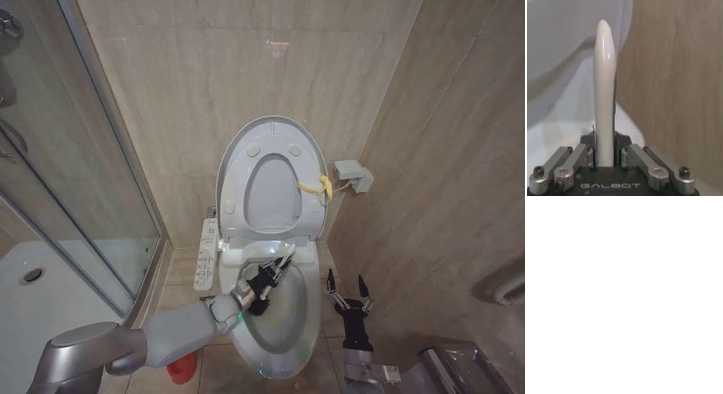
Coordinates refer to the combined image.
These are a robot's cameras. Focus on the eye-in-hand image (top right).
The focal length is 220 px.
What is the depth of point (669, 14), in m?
0.574
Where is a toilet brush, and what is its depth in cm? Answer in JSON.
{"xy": [604, 104], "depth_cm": 18.3}
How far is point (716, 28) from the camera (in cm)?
51.0
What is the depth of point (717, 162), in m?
0.522
